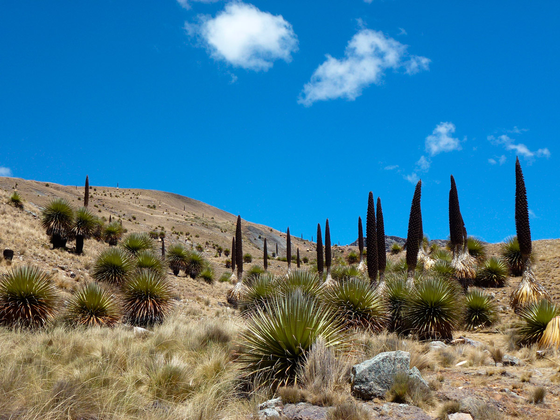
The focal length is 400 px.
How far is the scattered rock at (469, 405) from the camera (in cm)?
598.8
